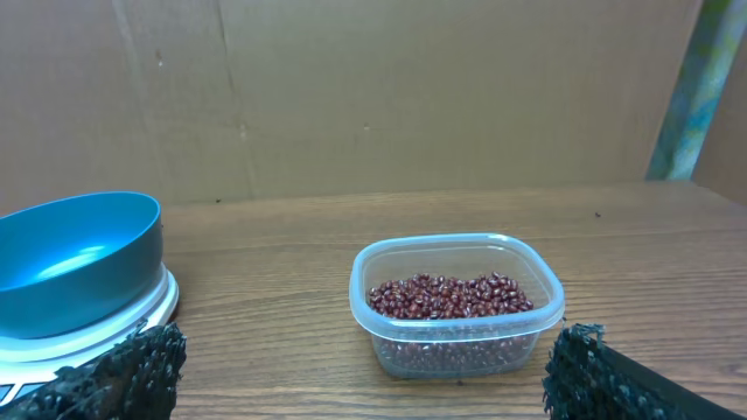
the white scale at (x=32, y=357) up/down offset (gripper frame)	0.16 m down
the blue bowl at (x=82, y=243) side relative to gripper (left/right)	Left
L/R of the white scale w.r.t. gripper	Left
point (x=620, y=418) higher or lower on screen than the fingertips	Lower
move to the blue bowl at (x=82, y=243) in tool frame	0.31 m left; 0.13 m down; 0.27 m forward
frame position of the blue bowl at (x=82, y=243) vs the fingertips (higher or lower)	Higher
